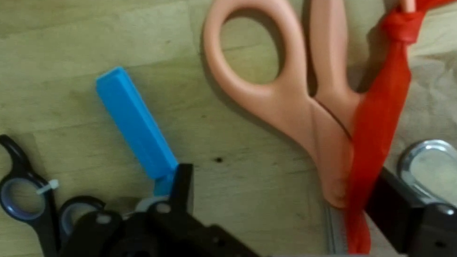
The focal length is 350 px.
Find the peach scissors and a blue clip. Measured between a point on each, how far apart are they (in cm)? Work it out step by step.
Peach scissors: at (313, 119), depth ≈ 15.3 cm
Blue clip: at (116, 90), depth ≈ 15.3 cm
Offset in the image plane ≈ 8.8 cm
Depth offset = 15.3 - 15.3 = 0.0 cm
Total distance = √(offset in the image plane² + depth offset²) = √(8.8² + 0.0²) = 8.8 cm
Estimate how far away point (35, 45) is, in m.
0.160
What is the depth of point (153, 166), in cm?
16.3
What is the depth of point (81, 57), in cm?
16.0
